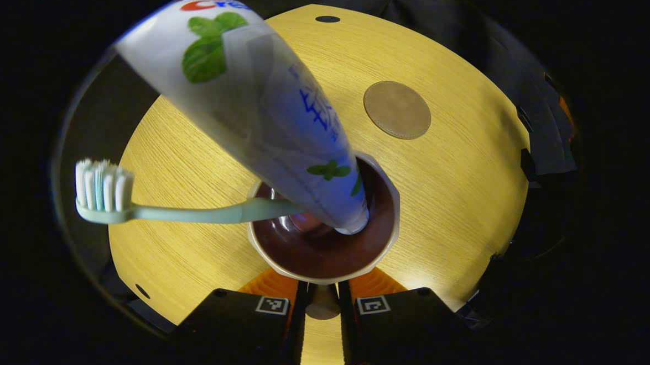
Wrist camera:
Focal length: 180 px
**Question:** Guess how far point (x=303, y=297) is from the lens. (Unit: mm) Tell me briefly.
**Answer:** The range from the camera to point (x=303, y=297) is 78 millimetres.

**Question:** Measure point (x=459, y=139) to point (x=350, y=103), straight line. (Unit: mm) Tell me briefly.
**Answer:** In the real scene, point (x=459, y=139) and point (x=350, y=103) are separated by 174 millimetres, point to point.

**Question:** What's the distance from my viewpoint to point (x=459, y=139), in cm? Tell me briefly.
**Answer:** From the viewpoint of this photo, point (x=459, y=139) is 20.2 centimetres away.

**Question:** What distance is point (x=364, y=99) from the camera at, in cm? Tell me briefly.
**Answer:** The distance between the lens and point (x=364, y=99) is 19.4 centimetres.

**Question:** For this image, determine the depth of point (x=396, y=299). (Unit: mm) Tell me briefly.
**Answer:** In this image, the depth of point (x=396, y=299) is roughly 64 millimetres.

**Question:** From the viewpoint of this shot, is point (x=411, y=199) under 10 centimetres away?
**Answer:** no

